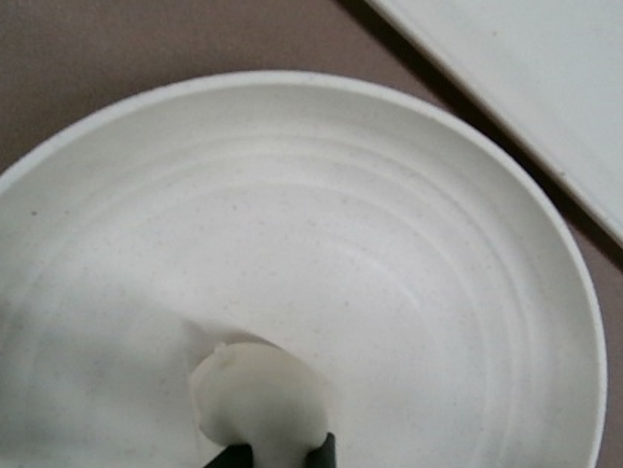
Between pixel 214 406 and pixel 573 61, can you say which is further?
pixel 573 61

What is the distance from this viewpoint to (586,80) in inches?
7.10

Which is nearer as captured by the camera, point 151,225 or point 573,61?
point 151,225

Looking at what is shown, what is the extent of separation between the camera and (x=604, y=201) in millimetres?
189

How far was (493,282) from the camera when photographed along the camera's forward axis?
0.163 metres

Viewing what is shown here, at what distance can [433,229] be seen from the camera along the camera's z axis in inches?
6.35

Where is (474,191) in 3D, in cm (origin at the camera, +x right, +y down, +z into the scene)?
(4.3, -1.1, 15.1)

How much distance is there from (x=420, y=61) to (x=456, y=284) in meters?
0.066

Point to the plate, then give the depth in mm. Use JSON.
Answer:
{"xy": [428, 251], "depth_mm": 165}

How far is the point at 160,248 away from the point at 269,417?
0.175 feet

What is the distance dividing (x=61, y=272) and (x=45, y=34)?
6.0 cm

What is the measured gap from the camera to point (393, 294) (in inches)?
6.69

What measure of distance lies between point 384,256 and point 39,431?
108 millimetres

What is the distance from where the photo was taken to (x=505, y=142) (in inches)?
7.09

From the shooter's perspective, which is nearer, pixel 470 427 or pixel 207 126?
pixel 207 126

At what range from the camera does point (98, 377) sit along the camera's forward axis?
155mm

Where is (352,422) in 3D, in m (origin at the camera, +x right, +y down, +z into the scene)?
(0.013, 0.059, 0.174)

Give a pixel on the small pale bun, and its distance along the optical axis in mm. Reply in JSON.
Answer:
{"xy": [253, 390], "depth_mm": 146}

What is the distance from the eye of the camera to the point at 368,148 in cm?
15.0
